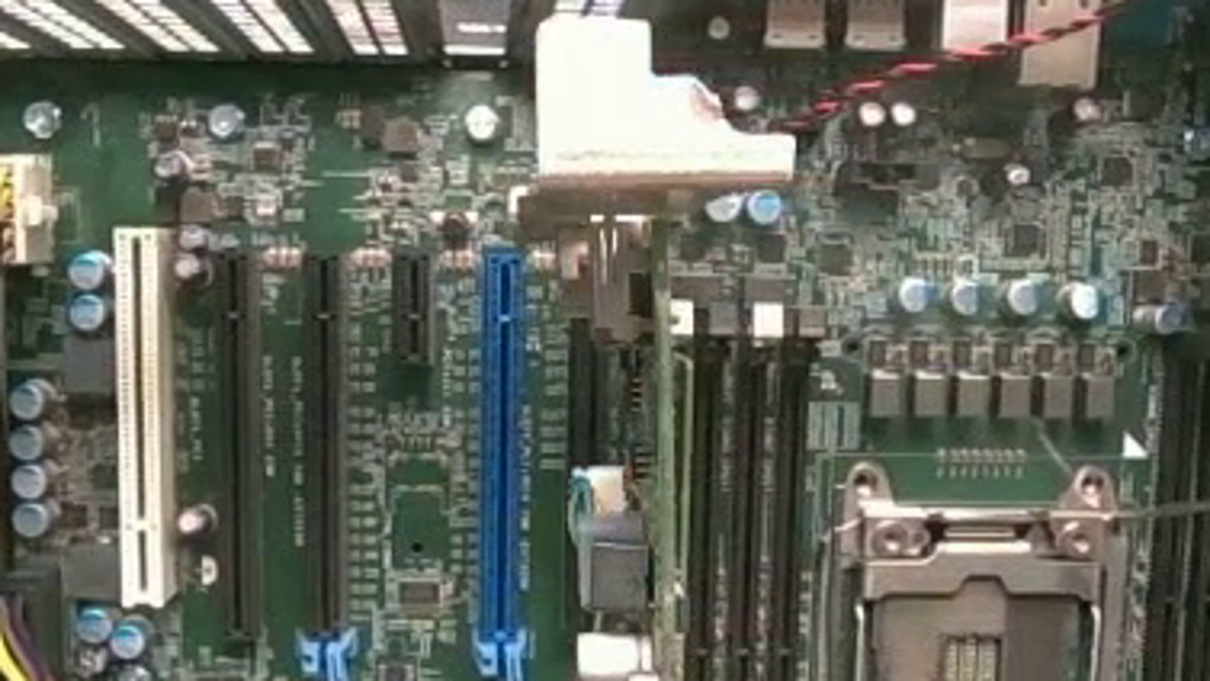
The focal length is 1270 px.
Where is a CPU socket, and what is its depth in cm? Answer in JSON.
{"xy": [970, 634], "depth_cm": 30.7}
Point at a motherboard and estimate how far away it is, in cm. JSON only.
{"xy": [357, 464], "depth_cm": 29.8}
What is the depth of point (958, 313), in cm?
29.9
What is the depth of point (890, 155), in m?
0.294
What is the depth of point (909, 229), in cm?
29.7
